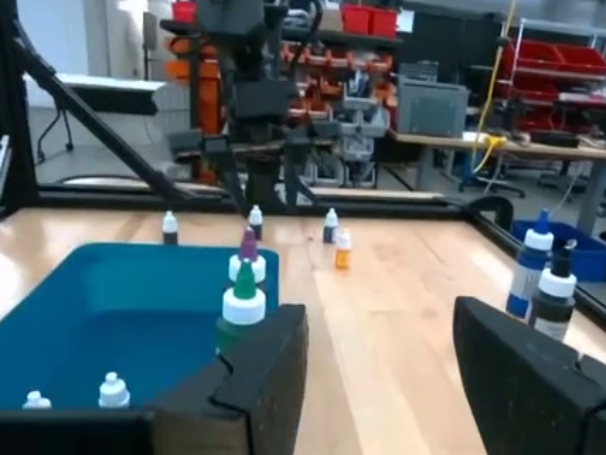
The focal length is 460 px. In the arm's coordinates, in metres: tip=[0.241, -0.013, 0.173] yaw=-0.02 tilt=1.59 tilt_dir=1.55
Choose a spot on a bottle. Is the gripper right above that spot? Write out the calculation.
Bottle: pixel (554, 296)
Spot straight below the gripper: below the picture
Offset right in the picture ≈ 0.177 m
Offset up in the picture ≈ 0.244 m
Picture right, in the arm's axes = (cos(yaw), sin(yaw)) = (cos(-0.02), sin(-0.02)) = (1.000, -0.020)
Picture up, in the arm's axes = (-sin(yaw), cos(yaw)) = (0.020, 1.000)
Move = offset right × picture right + offset up × picture up = 0.177 × (1.000, -0.020) + 0.244 × (0.020, 1.000) = (0.182, 0.240) m
Target = tip + move = (0.241, -0.013) + (0.182, 0.240) = (0.423, 0.227) m
Length of the move = √(0.182² + 0.240²) = 0.301 m
Lined up (within 0.02 m)? 0.301 ≥ 0.02, so no
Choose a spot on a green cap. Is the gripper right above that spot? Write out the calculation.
Green cap: pixel (245, 284)
Spot straight below the gripper: below the picture
Offset right in the picture ≈ -0.064 m
Offset up in the picture ≈ 0.172 m
Picture right, in the arm's axes = (cos(yaw), sin(yaw)) = (cos(-0.02), sin(-0.02)) = (1.000, -0.020)
Picture up, in the arm's axes = (-sin(yaw), cos(yaw)) = (0.020, 1.000)
Move = offset right × picture right + offset up × picture up = -0.064 × (1.000, -0.020) + 0.172 × (0.020, 1.000) = (-0.061, 0.173) m
Target = tip + move = (0.241, -0.013) + (-0.061, 0.173) = (0.180, 0.160) m
Length of the move = √((-0.061)² + 0.173²) = 0.183 m
Lined up (within 0.02 m)? 0.183 ≥ 0.02, so no
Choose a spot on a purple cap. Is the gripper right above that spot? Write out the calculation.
Purple cap: pixel (248, 241)
Spot straight below the gripper: below the picture
Offset right in the picture ≈ -0.070 m
Offset up in the picture ≈ 0.216 m
Picture right, in the arm's axes = (cos(yaw), sin(yaw)) = (cos(-0.02), sin(-0.02)) = (1.000, -0.020)
Picture up, in the arm's axes = (-sin(yaw), cos(yaw)) = (0.020, 1.000)
Move = offset right × picture right + offset up × picture up = -0.070 × (1.000, -0.020) + 0.216 × (0.020, 1.000) = (-0.066, 0.217) m
Target = tip + move = (0.241, -0.013) + (-0.066, 0.217) = (0.175, 0.204) m
Length of the move = √((-0.066)² + 0.217²) = 0.227 m
Lined up (within 0.02 m)? 0.227 ≥ 0.02, so no
